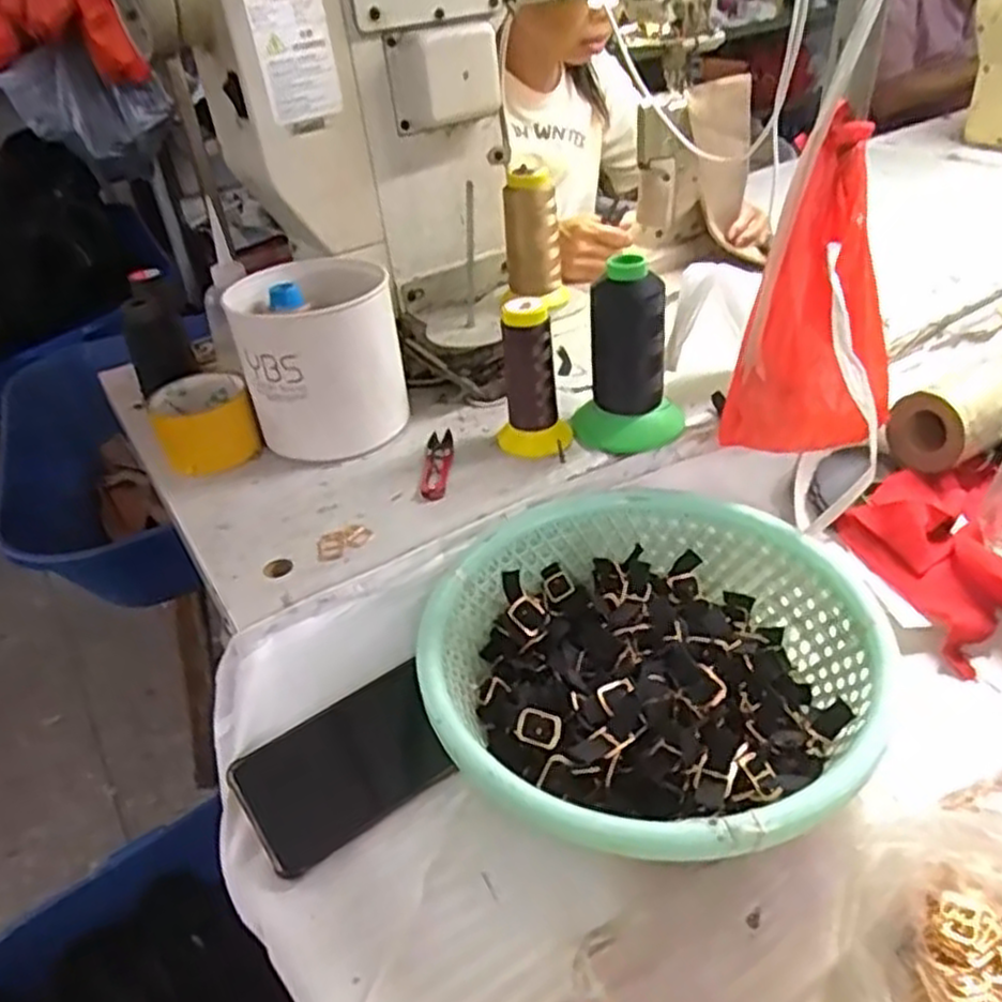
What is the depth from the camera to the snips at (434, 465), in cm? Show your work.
Edges: (448, 428), (434, 501)
Real size parallel to the image plane ≈ 5.8 cm
Size in the image = √((448 - 434)² + (501 - 428)²) = 74 px
Focal length ≈ 810 px
Distance from the camera = focal length · real size / size in the image = 810 · 5.8 / 74 = 63.5 cm
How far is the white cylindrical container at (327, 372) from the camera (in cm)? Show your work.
Edges: (299, 260), (339, 460)
Real size parallel to the image plane ≈ 17.4 cm
Size in the image = √((339 - 299)² + (460 - 260)²) = 204 px
Distance from the camera = focal length · real size / size in the image = 810 · 17.4 / 204 = 69.1 cm
